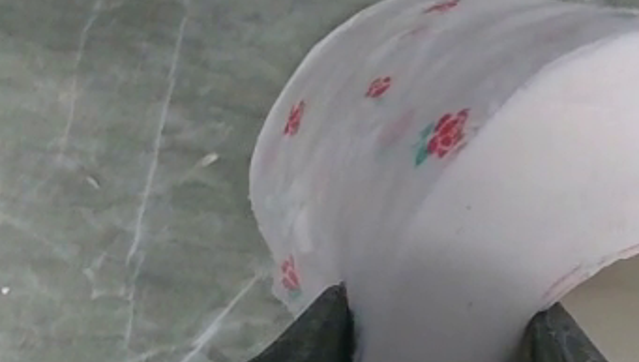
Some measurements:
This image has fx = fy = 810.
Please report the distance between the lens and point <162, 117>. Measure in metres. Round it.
Its depth is about 0.24 metres.
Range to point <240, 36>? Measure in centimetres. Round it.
Maybe 24 centimetres.
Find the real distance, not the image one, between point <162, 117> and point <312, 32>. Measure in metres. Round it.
0.05 metres
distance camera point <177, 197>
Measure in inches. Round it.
Roughly 10 inches.
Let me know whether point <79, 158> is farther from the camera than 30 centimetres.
No
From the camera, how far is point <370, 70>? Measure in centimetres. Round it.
It's 18 centimetres away.
